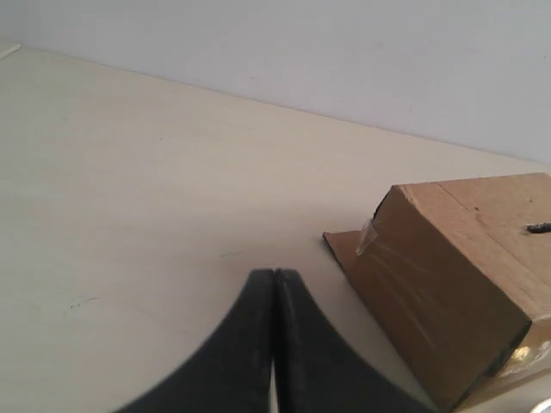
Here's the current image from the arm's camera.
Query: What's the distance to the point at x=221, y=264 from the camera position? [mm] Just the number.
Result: 364
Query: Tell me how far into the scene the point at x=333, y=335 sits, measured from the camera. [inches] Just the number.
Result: 3.3
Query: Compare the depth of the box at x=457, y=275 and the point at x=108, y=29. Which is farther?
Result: point at x=108, y=29
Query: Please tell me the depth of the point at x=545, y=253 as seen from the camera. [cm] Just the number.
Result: 29.3
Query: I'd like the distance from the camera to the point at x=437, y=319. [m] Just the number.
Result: 0.286
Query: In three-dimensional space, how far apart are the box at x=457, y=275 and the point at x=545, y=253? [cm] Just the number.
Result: 7.3
